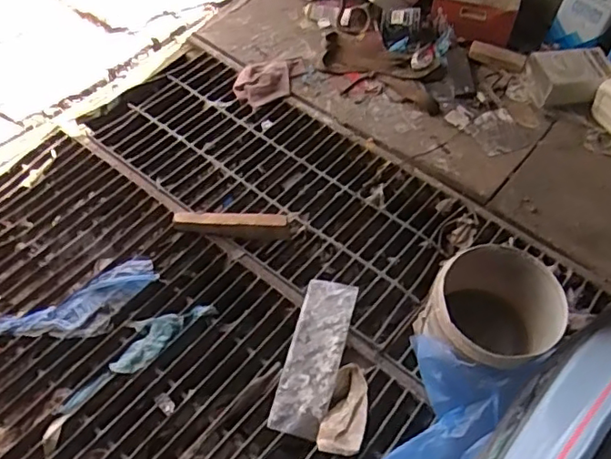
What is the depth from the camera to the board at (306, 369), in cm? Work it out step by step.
Edge pixels: (337, 283), (291, 435)
True size across the line of sight: about 37.7 cm
Apparent size = sqrt((337 - 291)^2 + (435 - 283)^2) = 159 px
Focal length: about 570 px
Depth = focal length * true size / apparent size = 570 * 37.7 / 159 = 135.2 cm
